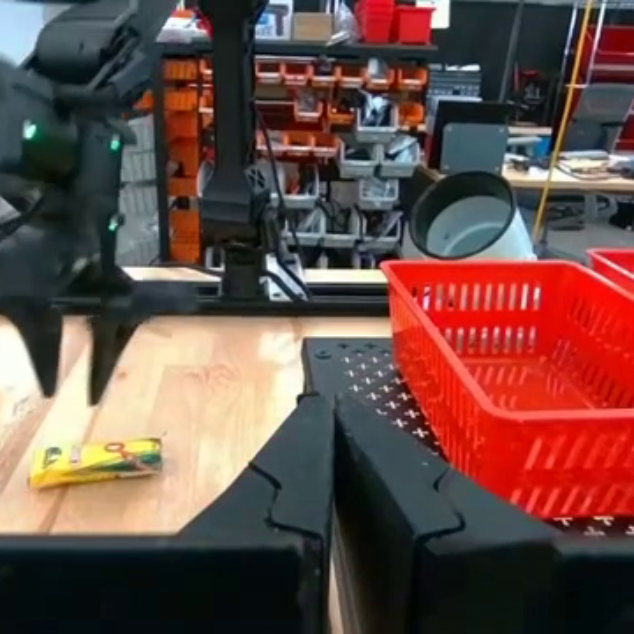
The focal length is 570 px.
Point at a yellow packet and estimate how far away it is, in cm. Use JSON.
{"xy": [76, 464], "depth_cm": 42.3}
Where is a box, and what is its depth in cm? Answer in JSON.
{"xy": [310, 34], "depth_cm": 205.0}
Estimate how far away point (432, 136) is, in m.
2.139
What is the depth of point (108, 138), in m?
0.399
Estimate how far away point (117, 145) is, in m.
0.408
